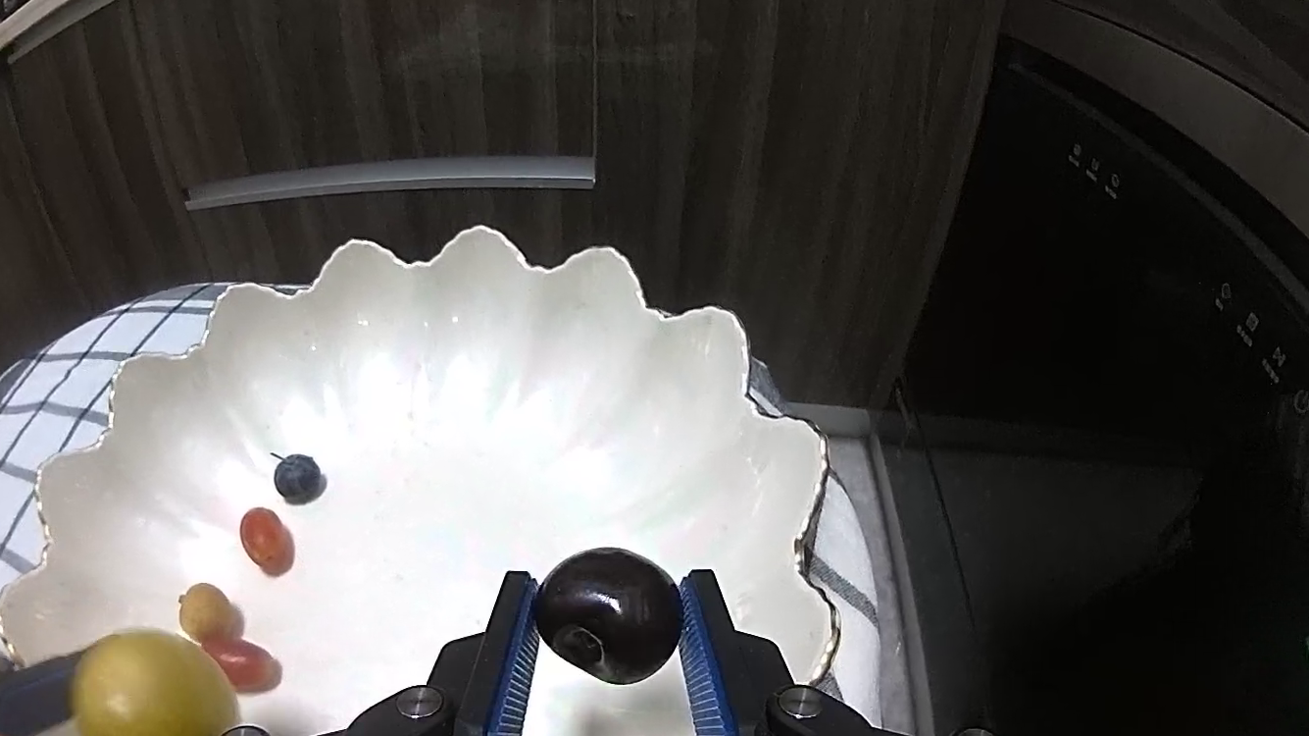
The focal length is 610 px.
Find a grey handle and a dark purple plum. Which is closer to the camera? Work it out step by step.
Grey handle: pixel (394, 182), depth ~ 64.0 cm
Dark purple plum: pixel (607, 623), depth ~ 10.7 cm
Compare the depths: 10.7 < 64.0
Closer to the camera: dark purple plum
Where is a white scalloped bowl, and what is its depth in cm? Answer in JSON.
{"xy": [443, 378], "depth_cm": 26.8}
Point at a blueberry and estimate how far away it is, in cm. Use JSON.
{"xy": [298, 478], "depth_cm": 22.9}
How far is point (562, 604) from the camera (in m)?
0.111
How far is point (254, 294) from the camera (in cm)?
24.5
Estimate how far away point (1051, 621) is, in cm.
36.4
